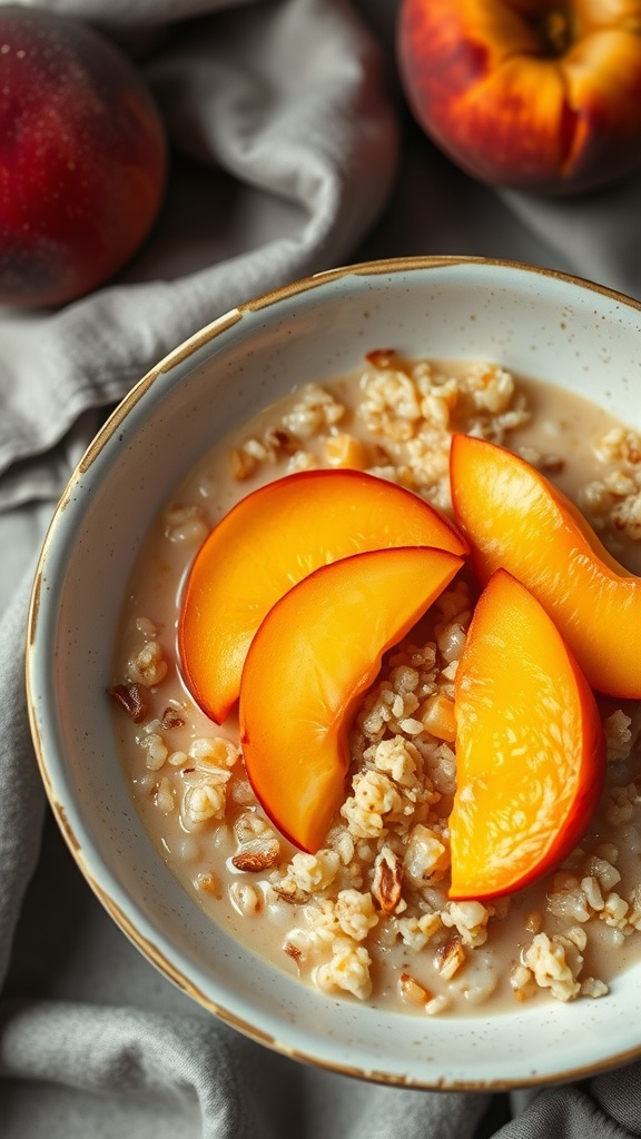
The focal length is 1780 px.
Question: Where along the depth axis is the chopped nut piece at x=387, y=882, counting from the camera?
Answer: 375 millimetres

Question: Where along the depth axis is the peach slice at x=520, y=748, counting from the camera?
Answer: 368 millimetres

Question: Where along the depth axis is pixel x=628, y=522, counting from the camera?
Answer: 398 millimetres

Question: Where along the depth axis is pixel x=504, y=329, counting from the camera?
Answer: 417 millimetres

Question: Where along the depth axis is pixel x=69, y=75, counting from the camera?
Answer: 431 millimetres

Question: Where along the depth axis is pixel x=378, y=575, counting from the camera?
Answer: 379 millimetres

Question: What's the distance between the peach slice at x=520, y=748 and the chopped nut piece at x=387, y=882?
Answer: 40 millimetres

